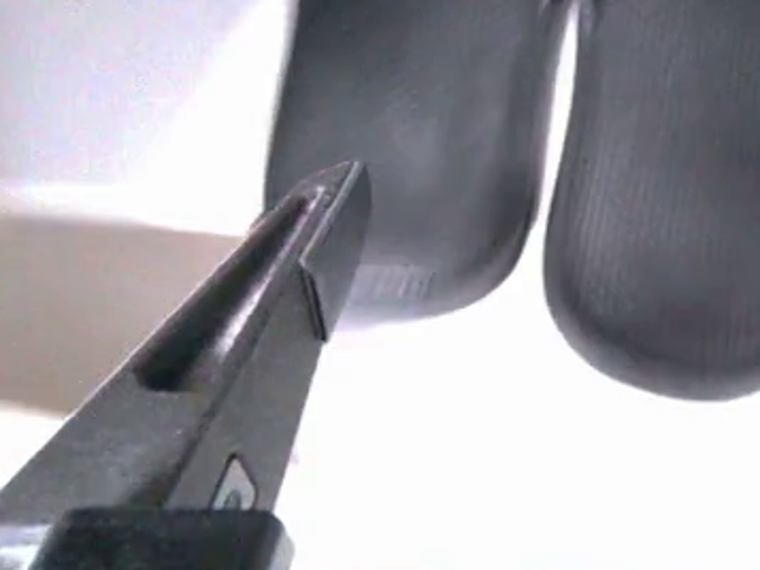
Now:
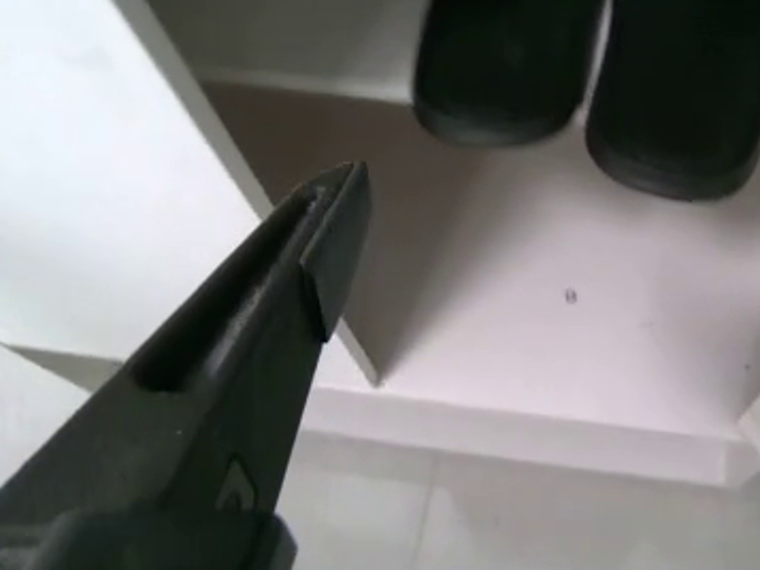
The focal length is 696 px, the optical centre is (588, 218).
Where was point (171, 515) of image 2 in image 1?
on the gripper
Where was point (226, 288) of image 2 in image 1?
on the gripper
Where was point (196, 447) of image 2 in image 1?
on the gripper
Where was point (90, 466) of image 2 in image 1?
on the gripper
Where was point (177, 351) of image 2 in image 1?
on the gripper
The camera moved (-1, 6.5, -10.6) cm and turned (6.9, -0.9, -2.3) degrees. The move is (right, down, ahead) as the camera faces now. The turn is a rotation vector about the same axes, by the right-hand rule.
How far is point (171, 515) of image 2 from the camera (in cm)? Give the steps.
Same point in image 1: it moves with the camera, so can't triangulate
Estimated depth: about 6.3 cm
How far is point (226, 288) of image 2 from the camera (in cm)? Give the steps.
Same point in image 1: it moves with the camera, so can't triangulate
Estimated depth: about 8.6 cm
